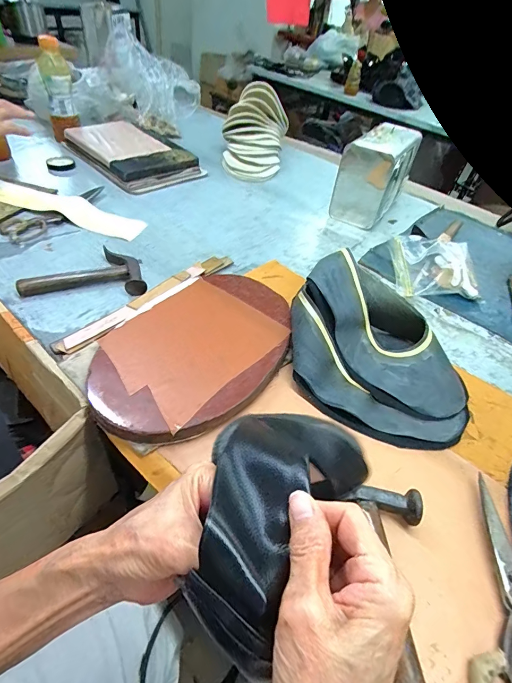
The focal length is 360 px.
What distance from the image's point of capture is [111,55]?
1126 millimetres

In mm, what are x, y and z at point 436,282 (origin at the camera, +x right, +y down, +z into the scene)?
(321, -104, 640)

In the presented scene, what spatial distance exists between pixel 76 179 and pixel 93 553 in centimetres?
87.4

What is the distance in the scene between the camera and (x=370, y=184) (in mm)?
764

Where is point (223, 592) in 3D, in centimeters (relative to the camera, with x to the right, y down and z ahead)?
(-1.6, 12.1, 17.4)

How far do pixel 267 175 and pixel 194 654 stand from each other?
1.189m

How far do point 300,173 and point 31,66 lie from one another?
879mm

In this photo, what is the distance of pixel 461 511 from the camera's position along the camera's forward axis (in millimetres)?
377

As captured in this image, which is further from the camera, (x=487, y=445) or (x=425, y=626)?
(x=487, y=445)

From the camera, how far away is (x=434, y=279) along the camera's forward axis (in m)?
0.641

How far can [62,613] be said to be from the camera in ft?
0.691

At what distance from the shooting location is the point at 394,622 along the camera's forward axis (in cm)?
15.3

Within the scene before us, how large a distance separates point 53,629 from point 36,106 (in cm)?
123.0

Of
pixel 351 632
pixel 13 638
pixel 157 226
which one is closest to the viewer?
pixel 351 632

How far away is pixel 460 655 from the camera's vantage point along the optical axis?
0.295 m

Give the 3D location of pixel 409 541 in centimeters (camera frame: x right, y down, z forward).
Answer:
(15.0, 19.6, 35.3)

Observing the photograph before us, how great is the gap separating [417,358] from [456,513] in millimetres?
191

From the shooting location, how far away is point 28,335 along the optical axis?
457 mm

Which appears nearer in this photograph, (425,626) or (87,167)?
(425,626)

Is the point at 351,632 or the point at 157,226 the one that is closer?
the point at 351,632

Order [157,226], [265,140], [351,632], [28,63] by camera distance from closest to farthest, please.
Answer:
[351,632] → [157,226] → [265,140] → [28,63]

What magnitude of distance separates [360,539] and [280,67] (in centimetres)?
282.1

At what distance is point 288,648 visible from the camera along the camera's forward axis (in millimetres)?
149
